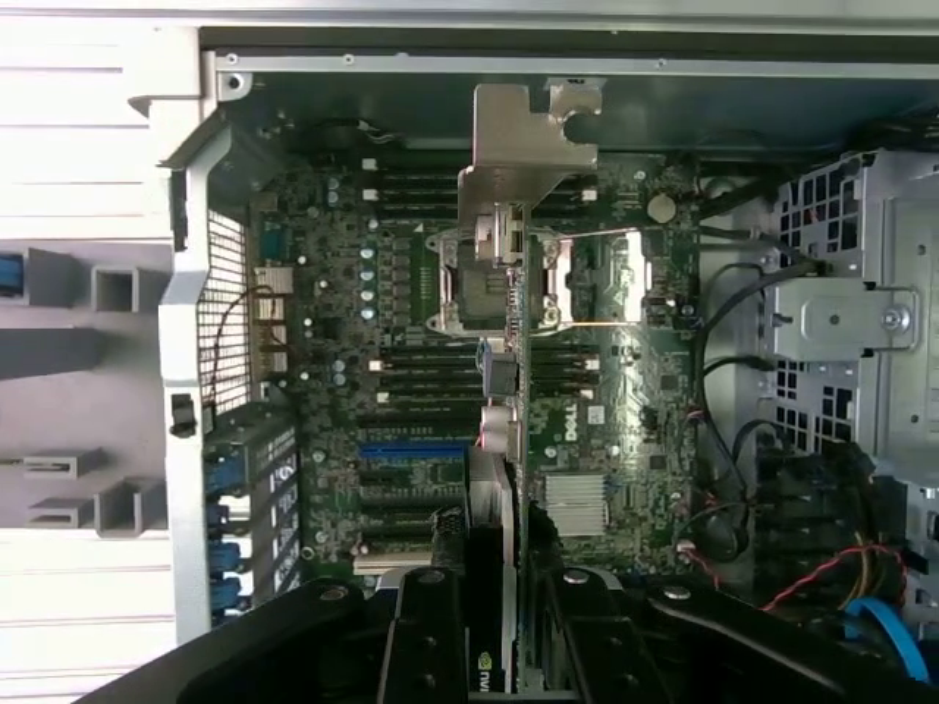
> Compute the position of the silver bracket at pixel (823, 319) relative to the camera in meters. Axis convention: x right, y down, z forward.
[0.207, -0.023, 0.333]
